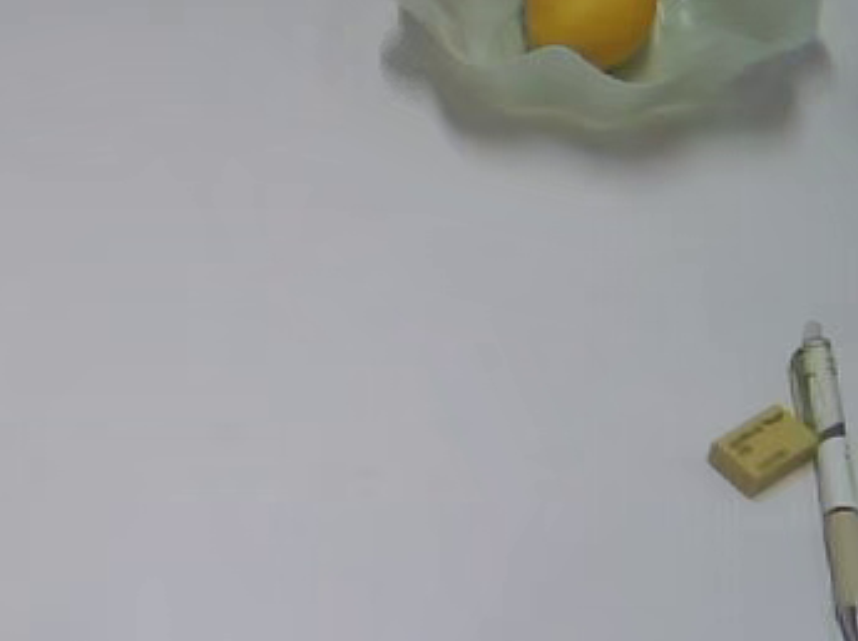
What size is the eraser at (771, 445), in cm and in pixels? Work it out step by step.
Real span ≈ 3.4 cm
Edge pixels: (724, 476), (803, 425)
Span in pixels = √((803 - 724)² + (476 - 425)²) = 94 px
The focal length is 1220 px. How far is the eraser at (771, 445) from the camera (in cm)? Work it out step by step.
Distance from the camera = focal length × real span / span in pixels = 1220 × 3.4 / 94 = 44.1 cm
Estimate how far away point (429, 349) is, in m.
0.481
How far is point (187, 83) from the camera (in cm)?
60.9
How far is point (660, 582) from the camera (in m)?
0.407
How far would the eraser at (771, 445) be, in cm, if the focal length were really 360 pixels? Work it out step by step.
Distance from the camera = focal length × real span / span in pixels = 360 × 3.4 / 94 = 13.0 cm
